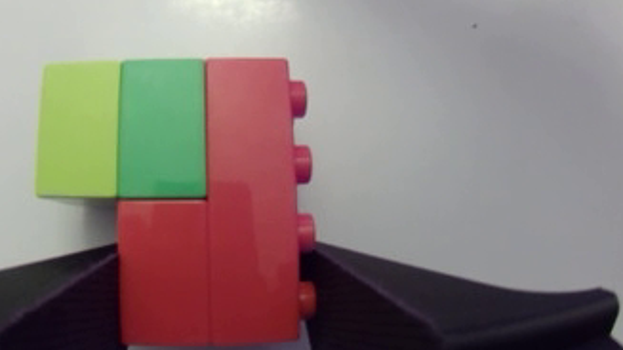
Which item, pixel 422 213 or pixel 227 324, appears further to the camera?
pixel 422 213

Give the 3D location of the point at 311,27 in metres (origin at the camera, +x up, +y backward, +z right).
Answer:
(0.048, -0.138, 0.001)

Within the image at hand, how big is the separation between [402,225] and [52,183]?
0.099 metres

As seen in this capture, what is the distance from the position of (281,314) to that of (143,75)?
0.181ft

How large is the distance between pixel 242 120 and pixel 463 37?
0.104m

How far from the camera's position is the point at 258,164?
0.277 ft

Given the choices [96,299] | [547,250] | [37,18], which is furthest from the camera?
[547,250]

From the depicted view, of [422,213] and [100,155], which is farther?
[422,213]

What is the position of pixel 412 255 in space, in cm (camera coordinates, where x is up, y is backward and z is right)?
(-2.5, -13.1, 3.2)

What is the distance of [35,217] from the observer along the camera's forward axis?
0.366 ft

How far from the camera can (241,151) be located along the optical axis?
8.4 cm

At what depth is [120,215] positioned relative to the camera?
0.252 feet

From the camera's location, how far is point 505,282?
0.137 metres

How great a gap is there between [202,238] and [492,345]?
5.7cm

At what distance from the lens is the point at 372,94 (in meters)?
0.137

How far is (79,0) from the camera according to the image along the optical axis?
124 mm

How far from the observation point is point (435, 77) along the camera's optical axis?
5.63 inches

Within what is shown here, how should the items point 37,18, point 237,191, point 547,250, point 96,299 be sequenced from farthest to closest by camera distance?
point 547,250 → point 37,18 → point 237,191 → point 96,299

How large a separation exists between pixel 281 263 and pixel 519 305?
0.156 feet

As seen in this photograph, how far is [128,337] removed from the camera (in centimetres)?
7.5

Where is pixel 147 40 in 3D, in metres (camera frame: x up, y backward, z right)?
(0.043, -0.126, -0.052)

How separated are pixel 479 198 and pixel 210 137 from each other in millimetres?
96

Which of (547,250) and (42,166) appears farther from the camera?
(547,250)
